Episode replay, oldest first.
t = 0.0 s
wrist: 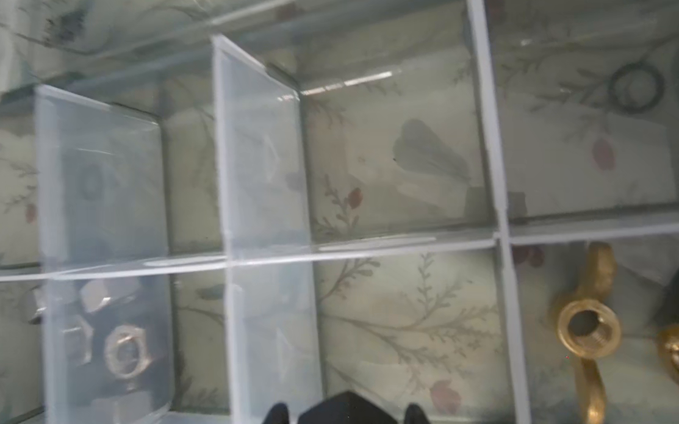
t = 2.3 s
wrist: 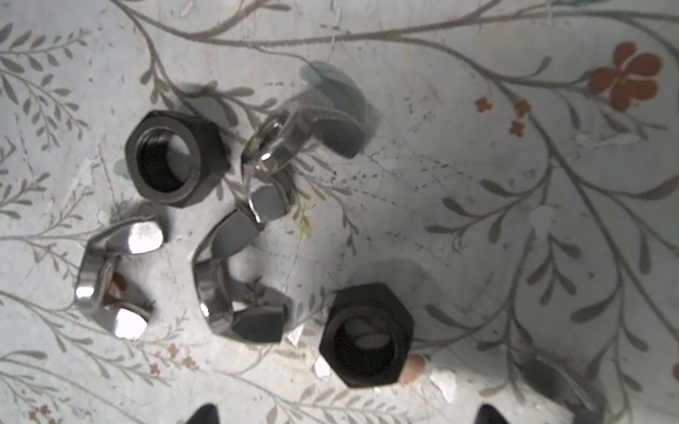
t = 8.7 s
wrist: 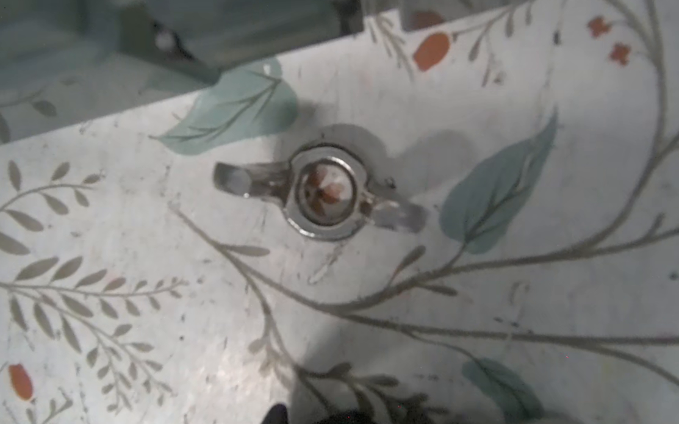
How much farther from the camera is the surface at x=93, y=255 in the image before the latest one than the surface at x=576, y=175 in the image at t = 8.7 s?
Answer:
37 millimeters
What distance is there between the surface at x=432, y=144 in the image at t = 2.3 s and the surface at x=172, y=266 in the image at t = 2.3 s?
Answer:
approximately 89 millimeters
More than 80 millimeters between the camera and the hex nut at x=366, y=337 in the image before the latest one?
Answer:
yes
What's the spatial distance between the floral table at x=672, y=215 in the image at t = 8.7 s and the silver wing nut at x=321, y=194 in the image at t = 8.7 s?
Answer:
approximately 73 millimeters
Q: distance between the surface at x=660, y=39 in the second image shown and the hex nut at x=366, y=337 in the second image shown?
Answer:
approximately 106 millimeters
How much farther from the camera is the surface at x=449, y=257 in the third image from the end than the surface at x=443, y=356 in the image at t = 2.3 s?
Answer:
27 millimeters
